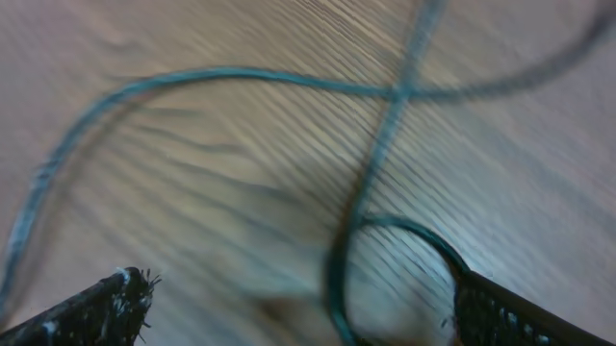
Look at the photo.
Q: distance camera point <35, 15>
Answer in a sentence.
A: The photo places point <35, 15> at a depth of 19.3 cm.
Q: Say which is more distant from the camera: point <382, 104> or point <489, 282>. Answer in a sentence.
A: Of point <382, 104> and point <489, 282>, the one sitting further away is point <382, 104>.
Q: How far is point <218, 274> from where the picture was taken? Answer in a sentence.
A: Along the camera's viewing axis, point <218, 274> is 14.1 cm out.
